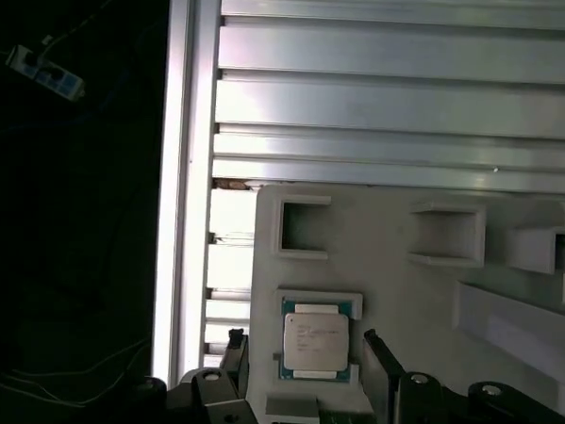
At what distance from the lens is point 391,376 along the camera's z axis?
11.4 cm

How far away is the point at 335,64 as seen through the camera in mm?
271

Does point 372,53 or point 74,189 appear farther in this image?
point 74,189

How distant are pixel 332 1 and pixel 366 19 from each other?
0.028 meters

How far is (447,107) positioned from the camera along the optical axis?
0.883 feet

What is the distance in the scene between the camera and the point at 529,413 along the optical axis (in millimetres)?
92

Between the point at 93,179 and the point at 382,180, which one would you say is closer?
the point at 382,180

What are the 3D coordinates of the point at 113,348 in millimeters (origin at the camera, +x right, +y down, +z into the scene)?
(-497, 401, 1080)

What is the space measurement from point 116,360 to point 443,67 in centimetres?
114.7

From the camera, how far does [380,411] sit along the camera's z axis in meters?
0.118

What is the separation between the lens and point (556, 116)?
26.8 cm

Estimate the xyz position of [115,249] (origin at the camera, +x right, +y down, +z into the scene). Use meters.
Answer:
(-0.488, 0.109, 1.081)

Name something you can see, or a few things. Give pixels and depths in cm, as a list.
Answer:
- cpu (315, 339): 24.5 cm
- grey fixture plate (393, 306): 25.9 cm

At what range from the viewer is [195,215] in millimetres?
270

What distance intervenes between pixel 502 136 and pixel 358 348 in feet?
0.599

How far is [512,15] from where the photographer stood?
270 millimetres

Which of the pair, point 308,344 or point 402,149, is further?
point 402,149

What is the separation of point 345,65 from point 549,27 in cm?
14.8
